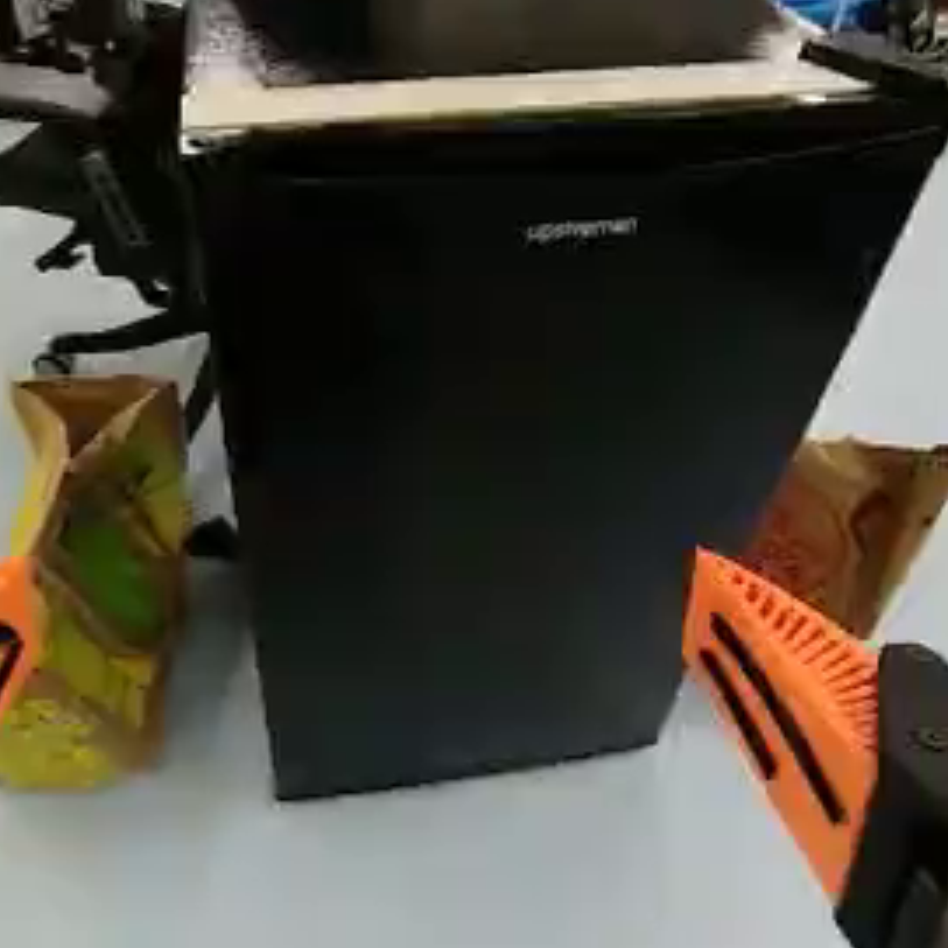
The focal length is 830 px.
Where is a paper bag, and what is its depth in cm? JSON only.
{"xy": [103, 491], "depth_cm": 101.6}
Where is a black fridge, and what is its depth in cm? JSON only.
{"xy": [533, 316], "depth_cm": 54.1}
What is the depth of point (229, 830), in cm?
93.7
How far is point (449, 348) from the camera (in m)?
0.549
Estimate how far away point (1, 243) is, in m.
1.931
